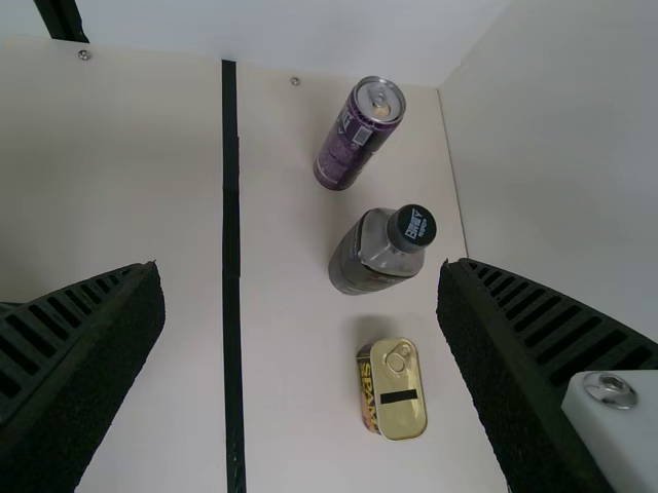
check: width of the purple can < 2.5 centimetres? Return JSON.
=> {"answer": false}
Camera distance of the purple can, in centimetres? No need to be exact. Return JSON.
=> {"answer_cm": 39}
